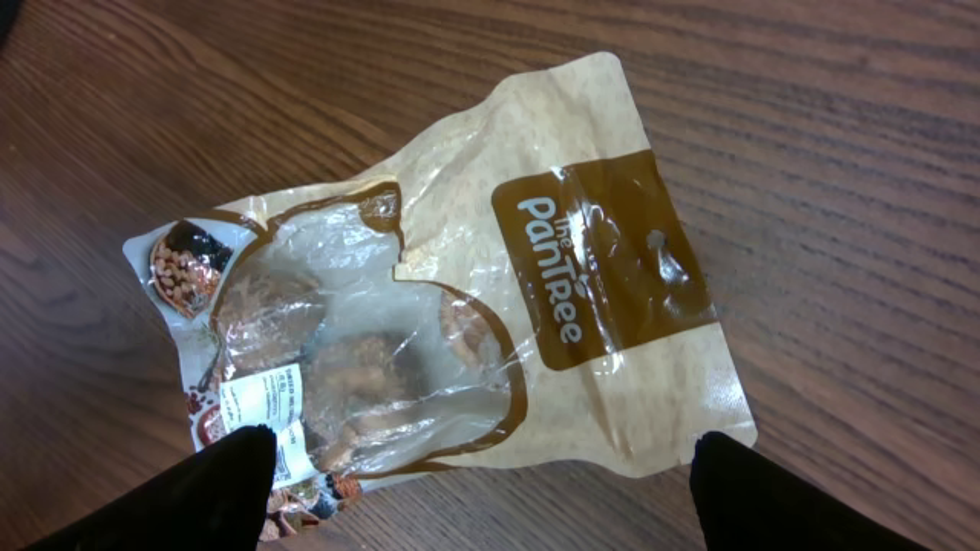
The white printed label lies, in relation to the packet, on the left side of it in the image.
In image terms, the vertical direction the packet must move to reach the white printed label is down.
